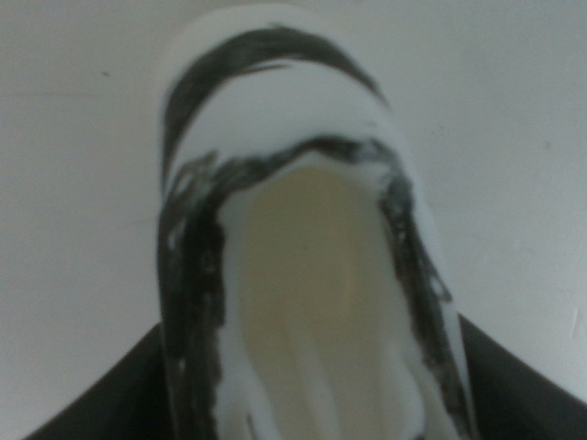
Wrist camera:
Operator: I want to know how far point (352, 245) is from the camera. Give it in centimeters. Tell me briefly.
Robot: Somewhere near 11.0 centimetres.
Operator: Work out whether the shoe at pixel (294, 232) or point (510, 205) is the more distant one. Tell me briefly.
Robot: The more distant is point (510, 205).
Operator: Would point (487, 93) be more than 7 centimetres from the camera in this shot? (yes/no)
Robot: yes
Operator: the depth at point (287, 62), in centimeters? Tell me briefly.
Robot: The camera is 12.8 centimetres from point (287, 62).
